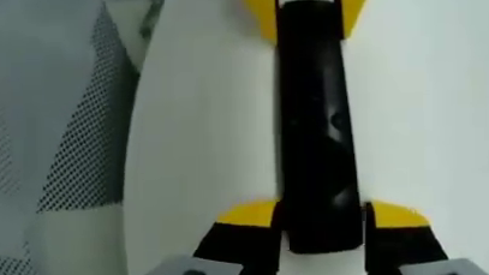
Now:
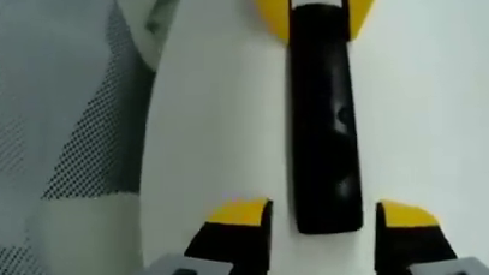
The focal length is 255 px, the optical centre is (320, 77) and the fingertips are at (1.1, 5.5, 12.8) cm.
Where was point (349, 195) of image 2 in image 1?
[345, 204]
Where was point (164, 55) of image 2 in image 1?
[148, 56]
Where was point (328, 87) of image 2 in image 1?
[320, 89]
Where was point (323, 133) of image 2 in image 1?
[316, 139]
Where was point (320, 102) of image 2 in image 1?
[311, 105]
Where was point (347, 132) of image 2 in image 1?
[342, 139]
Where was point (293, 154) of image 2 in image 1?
[284, 160]
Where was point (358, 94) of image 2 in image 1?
[353, 96]
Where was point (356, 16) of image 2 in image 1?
[349, 11]
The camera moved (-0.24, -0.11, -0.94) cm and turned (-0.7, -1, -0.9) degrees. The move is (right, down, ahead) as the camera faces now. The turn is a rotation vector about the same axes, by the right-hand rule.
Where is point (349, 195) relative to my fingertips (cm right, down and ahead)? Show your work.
Match in image 1: (345, 204)
Lens distortion: too large to triangulate
Depth by eye ≈ 12.3 cm
Right of the camera ≈ 1.5 cm
Down from the camera ≈ 6.2 cm
From the fingertips = (right, down, depth) - fingertips = (1.5, 6.2, 12.3) - (1.1, 5.5, 12.8) = (0.4, 0.7, -0.5) cm
Between the fingers? yes
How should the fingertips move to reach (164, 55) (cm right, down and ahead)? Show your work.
Match in image 1: (148, 56)
Lens distortion: too large to triangulate
Depth by eye ≈ 17.0 cm
Right of the camera ≈ -12.1 cm
Down from the camera ≈ -1.7 cm
From the fingertips = (right, down, depth) - fingertips = (-12.1, -1.7, 17.0) - (1.1, 5.5, 12.8) = (-13.2, -7.2, 4.2) cm
Between the fingers? no
